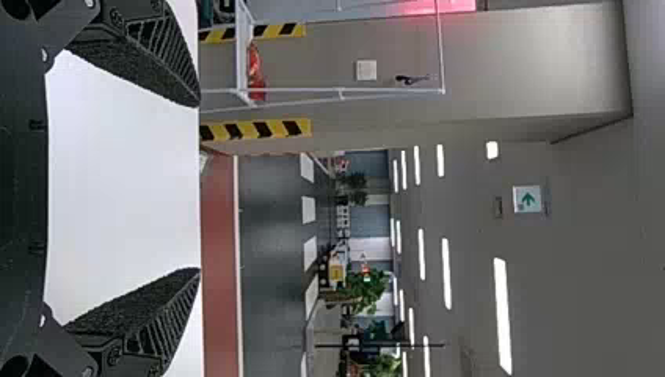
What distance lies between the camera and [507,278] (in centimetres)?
377.3

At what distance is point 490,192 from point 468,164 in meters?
0.880

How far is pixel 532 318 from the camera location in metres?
3.237

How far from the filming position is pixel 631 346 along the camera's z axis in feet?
6.769

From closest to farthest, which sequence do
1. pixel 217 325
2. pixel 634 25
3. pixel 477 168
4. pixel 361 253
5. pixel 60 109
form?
pixel 60 109, pixel 634 25, pixel 217 325, pixel 477 168, pixel 361 253

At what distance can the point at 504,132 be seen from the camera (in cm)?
240.5

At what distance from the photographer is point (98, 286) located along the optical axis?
0.354 meters

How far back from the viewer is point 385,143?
261.1 centimetres

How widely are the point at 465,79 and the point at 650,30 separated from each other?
968 millimetres

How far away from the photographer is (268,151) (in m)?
2.733

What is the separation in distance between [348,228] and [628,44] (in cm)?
882.0

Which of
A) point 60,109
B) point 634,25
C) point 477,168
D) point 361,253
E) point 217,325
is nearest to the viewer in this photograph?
point 60,109

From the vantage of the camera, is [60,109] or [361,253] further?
[361,253]

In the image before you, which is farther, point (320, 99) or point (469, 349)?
point (469, 349)

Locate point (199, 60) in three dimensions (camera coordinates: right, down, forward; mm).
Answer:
(-850, -811, 2164)

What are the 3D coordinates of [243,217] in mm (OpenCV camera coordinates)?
(-867, 297, 3318)

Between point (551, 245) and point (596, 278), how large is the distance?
55.8 centimetres

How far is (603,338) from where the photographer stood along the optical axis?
2.294m

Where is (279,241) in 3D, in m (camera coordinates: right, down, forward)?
(-0.733, 0.749, 4.725)

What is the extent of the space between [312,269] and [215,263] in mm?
5197

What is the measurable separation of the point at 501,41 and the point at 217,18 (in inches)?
70.88

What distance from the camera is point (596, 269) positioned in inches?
91.38

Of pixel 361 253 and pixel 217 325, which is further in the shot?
pixel 361 253
